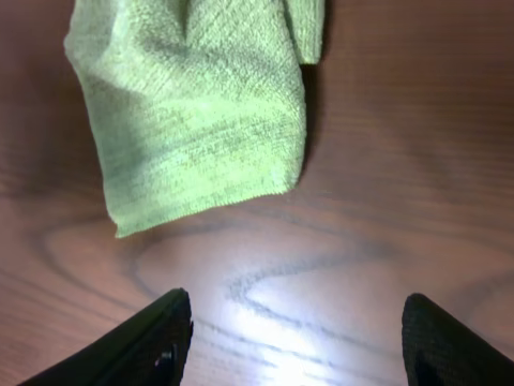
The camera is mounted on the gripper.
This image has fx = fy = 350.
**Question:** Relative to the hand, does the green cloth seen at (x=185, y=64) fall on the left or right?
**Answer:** Left for the green cloth seen at (x=185, y=64).

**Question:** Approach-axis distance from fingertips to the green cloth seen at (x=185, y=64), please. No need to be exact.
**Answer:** Looks like 6 inches.

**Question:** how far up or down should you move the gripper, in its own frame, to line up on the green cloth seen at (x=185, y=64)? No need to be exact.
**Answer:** You need 2 inches up.

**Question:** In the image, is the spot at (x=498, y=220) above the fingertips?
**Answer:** Yes.

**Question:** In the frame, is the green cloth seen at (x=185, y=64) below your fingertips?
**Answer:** No.

